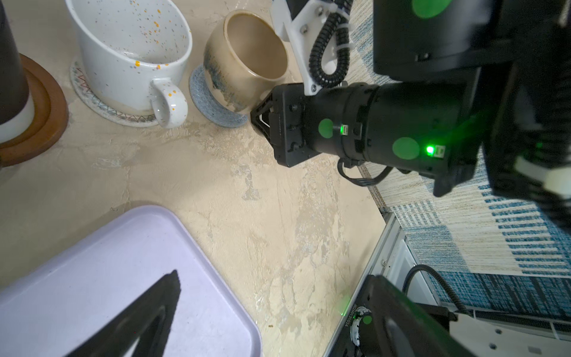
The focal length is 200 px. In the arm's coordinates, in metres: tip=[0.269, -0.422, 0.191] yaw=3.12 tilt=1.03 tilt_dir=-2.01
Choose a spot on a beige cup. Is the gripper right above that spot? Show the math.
Beige cup: at (230, 66)
Going straight down, the gripper lands at: (184, 279)
Gap right in the picture ≈ -0.013 m (as if seen from straight overhead; perspective puts the point's pixel right of the landing spot)
Gap up in the picture ≈ 0.193 m
Picture right, in the arm's axes = (cos(yaw), sin(yaw)) = (cos(3.12), sin(3.12)) = (-1.000, 0.022)
Picture up, in the arm's axes = (-sin(yaw), cos(yaw)) = (-0.022, -1.000)
Move = gap right × picture right + gap up × picture up = -0.013 × (-1.000, 0.022) + 0.193 × (-0.022, -1.000) = (0.009, -0.193) m
Goal = tip + move = (0.269, -0.422) + (0.009, -0.193) = (0.278, -0.615) m
Distance to move = √(0.009² + (-0.193)²) = 0.193 m
Lined up (within 0.02 m)? 0.193 ≥ 0.02, so no
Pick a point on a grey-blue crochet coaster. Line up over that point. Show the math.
Grey-blue crochet coaster: at (229, 119)
Going straight down, the gripper lands at: (184, 279)
Gap right in the picture ≈ 0.027 m
Gap up in the picture ≈ 0.209 m
Picture right, in the arm's axes = (cos(yaw), sin(yaw)) = (cos(3.12), sin(3.12)) = (-1.000, 0.022)
Picture up, in the arm's axes = (-sin(yaw), cos(yaw)) = (-0.022, -1.000)
Move = gap right × picture right + gap up × picture up = 0.027 × (-1.000, 0.022) + 0.209 × (-0.022, -1.000) = (-0.032, -0.208) m
Goal = tip + move = (0.269, -0.422) + (-0.032, -0.208) = (0.237, -0.630) m
Distance to move = √((-0.032)² + (-0.208)²) = 0.210 m
Lined up already (within 0.02 m)? 0.210 ≥ 0.02, so no
